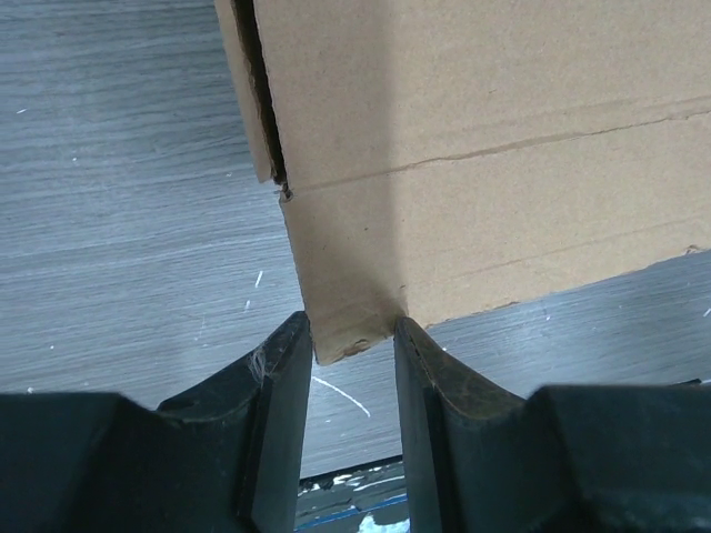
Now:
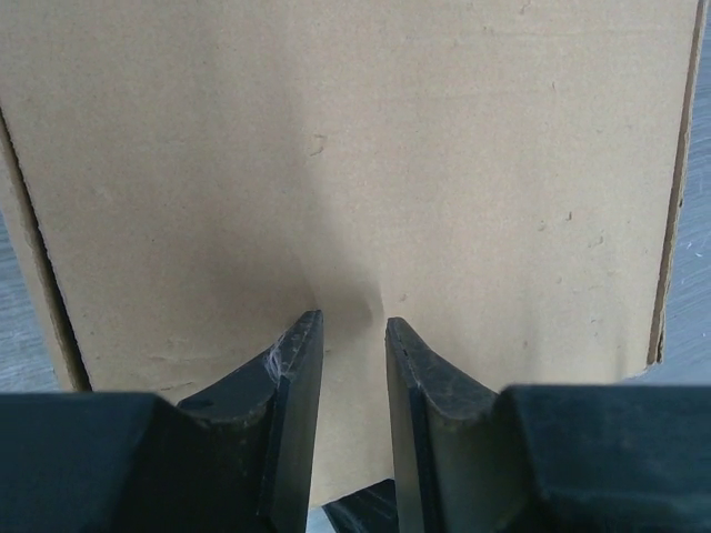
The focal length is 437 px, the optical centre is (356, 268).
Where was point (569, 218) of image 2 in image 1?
out of view
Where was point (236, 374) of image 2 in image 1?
on the gripper
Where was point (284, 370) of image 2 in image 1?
on the gripper
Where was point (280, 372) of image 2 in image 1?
on the gripper
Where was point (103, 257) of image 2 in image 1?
out of view
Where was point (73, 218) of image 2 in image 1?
out of view
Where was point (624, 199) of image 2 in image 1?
out of view
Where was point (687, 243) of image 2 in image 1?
out of view
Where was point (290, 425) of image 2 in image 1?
on the gripper
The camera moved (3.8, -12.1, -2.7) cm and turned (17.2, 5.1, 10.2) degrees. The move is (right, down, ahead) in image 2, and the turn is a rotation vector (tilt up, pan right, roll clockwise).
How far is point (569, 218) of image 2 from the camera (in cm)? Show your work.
Match in image 1: out of view, so can't triangulate
Estimated depth ≈ 18.9 cm
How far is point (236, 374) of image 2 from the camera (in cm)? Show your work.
Match in image 1: it moves with the camera, so can't triangulate
Estimated depth ≈ 9.2 cm
